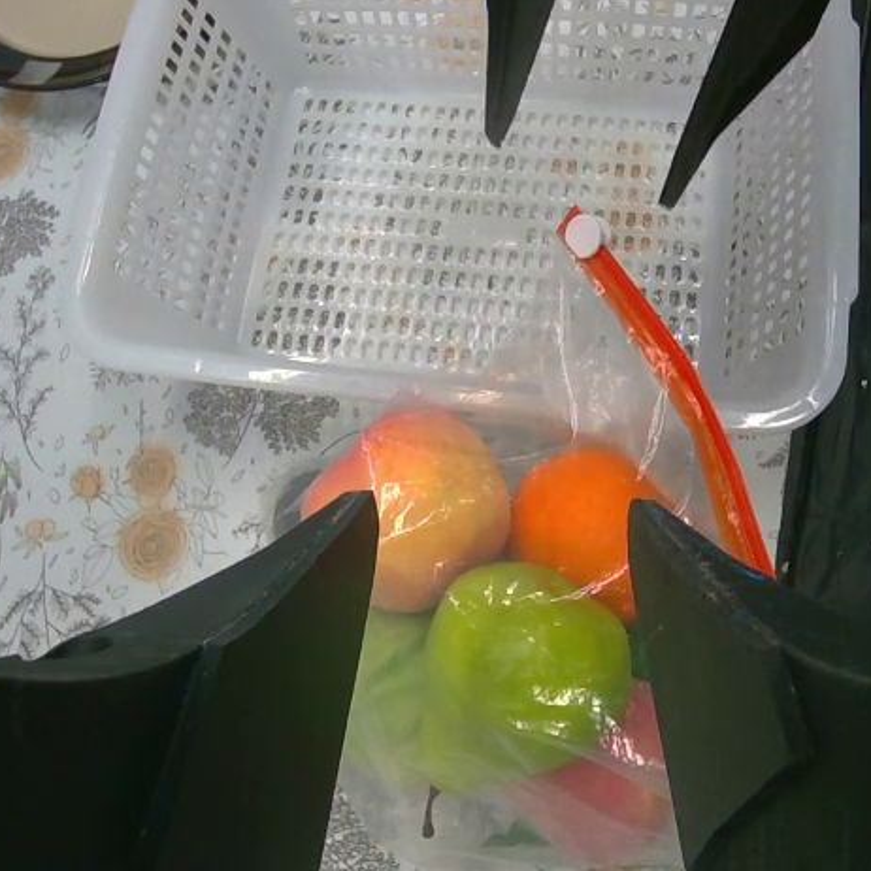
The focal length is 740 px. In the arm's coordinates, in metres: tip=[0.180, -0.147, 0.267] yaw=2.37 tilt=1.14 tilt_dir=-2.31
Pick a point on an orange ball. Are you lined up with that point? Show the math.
Orange ball: at (572, 502)
Spot straight below the gripper: (524, 563)
Offset right in the picture ≈ 0.018 m
Offset up in the picture ≈ 0.026 m
Picture right, in the arm's axes = (cos(yaw), sin(yaw)) = (cos(2.37), sin(2.37)) = (-0.717, 0.697)
Picture up, in the arm's axes = (-sin(yaw), cos(yaw)) = (-0.697, -0.717)
Move = offset right * picture right + offset up * picture up = 0.018 * (-0.717, 0.697) + 0.026 * (-0.697, -0.717) = (-0.031, -0.006) m
New position = tip + move = (0.180, -0.147) + (-0.031, -0.006) = (0.149, -0.153) m
Distance to move = sqrt((-0.031)^2 + (-0.006)^2) = 0.032 m
Lined up (within 0.02 m)? 0.032 >= 0.02, so no
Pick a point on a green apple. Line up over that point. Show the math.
Green apple: at (526, 655)
Spot straight below the gripper: (524, 563)
Offset right in the picture ≈ 0.001 m
Offset up in the picture ≈ -0.031 m
Picture right, in the arm's axes = (cos(yaw), sin(yaw)) = (cos(2.37), sin(2.37)) = (-0.717, 0.697)
Picture up, in the arm's axes = (-sin(yaw), cos(yaw)) = (-0.697, -0.717)
Move = offset right * picture right + offset up * picture up = 0.001 * (-0.717, 0.697) + (-0.031) * (-0.697, -0.717) = (0.021, 0.023) m
New position = tip + move = (0.180, -0.147) + (0.021, 0.023) = (0.201, -0.124) m
Distance to move = sqrt(0.021^2 + 0.023^2) = 0.031 m
Lined up already (within 0.02 m)? 0.031 >= 0.02, so no
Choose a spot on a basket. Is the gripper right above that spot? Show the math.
Basket: at (304, 221)
Spot straight below the gripper: (524, 563)
Offset right in the picture ≈ -0.139 m
Offset up in the picture ≈ 0.215 m
Picture right, in the arm's axes = (cos(yaw), sin(yaw)) = (cos(2.37), sin(2.37)) = (-0.717, 0.697)
Picture up, in the arm's axes = (-sin(yaw), cos(yaw)) = (-0.697, -0.717)
Move = offset right * picture right + offset up * picture up = -0.139 * (-0.717, 0.697) + 0.215 * (-0.697, -0.717) = (-0.050, -0.251) m
New position = tip + move = (0.180, -0.147) + (-0.050, -0.251) = (0.130, -0.398) m
Distance to move = sqrt((-0.050)^2 + (-0.251)^2) = 0.256 m
Lined up (within 0.02 m)? 0.256 >= 0.02, so no
